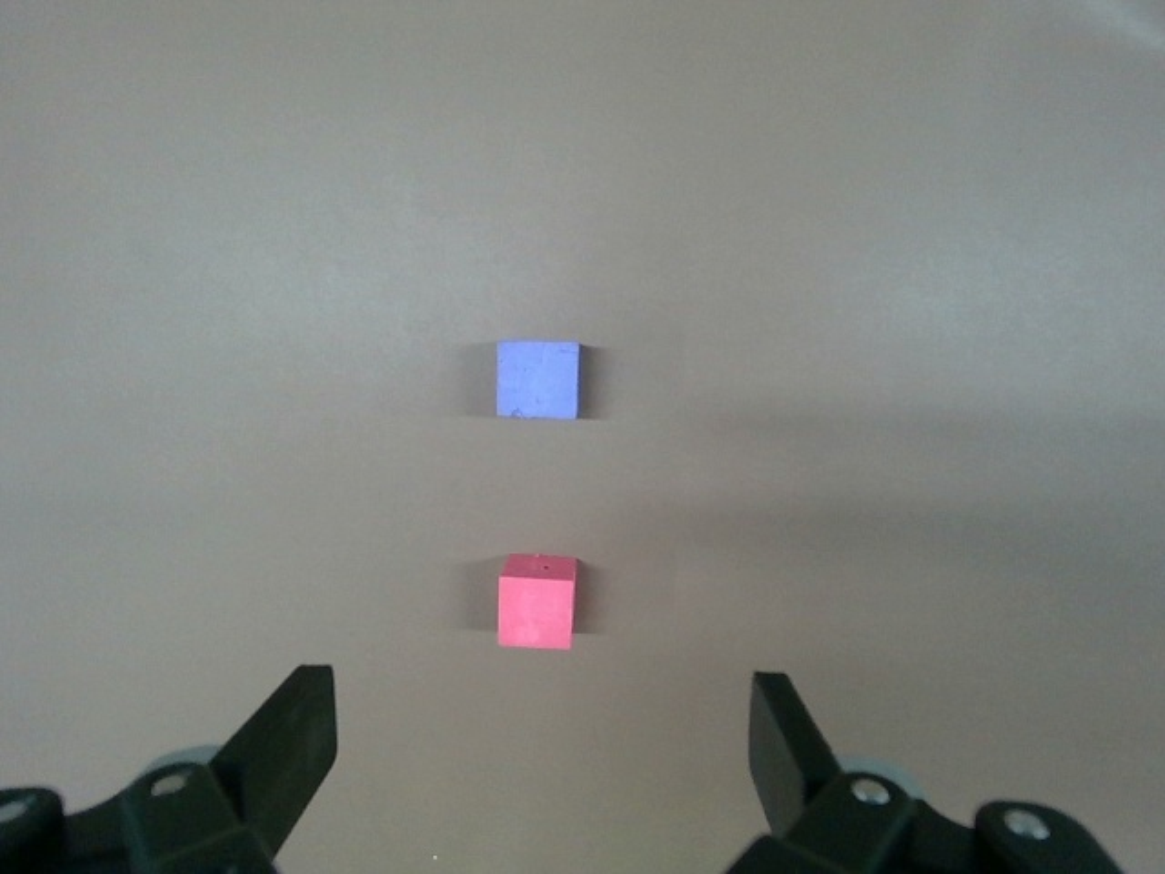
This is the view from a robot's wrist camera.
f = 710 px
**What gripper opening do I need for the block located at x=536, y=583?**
5.9 centimetres.

